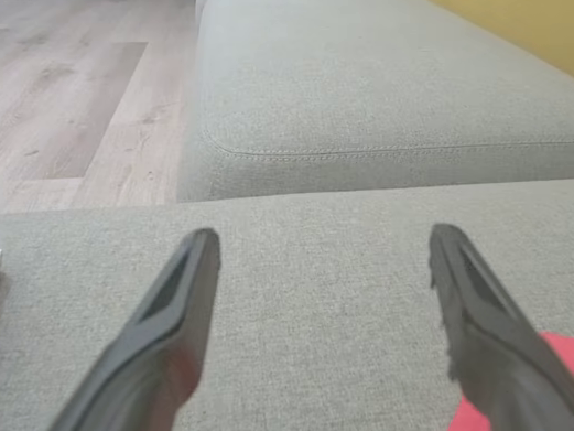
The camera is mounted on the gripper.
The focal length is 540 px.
**Question:** What's the depth to point (4, 3)? Reply in plain English.
**Answer:** From the viewpoint of this photo, point (4, 3) is 2.97 metres away.

**Question:** Pick the farther one: point (105, 68) or point (62, 291). Reply in plain English.
**Answer:** Comparing how far point (105, 68) and point (62, 291) are from the camera, the farther is point (105, 68).

**Question:** Tell me the distance between the camera and point (77, 96). Reply in plain English.
**Answer:** The picture puts point (77, 96) at a depth of 1.69 metres.

